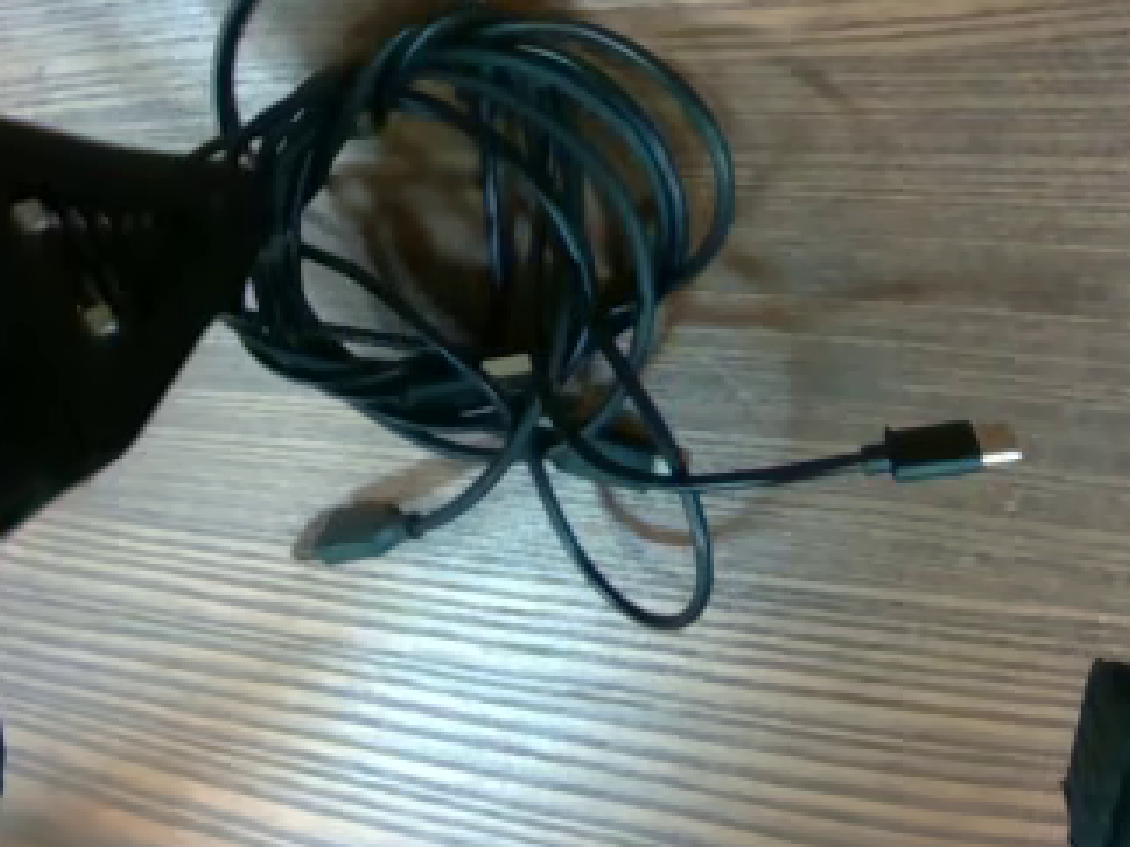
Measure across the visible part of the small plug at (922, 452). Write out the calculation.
Real span ≈ 3.0 cm
Edge pixels: (866, 459), (1015, 441)
Span in the image = sqrt((1015 - 866)^2 + (459 - 441)^2) = 150 px
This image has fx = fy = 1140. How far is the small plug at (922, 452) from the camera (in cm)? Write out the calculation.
Distance = focal length * real span / span in the image = 1140 * 3.0 / 150 = 22.8 cm
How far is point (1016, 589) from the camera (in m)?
0.24
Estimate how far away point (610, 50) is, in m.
0.24
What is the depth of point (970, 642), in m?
0.25
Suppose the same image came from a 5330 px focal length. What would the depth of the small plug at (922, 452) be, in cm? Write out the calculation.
Distance = focal length * real span / span in the image = 5330 * 3.0 / 150 = 106.6 cm
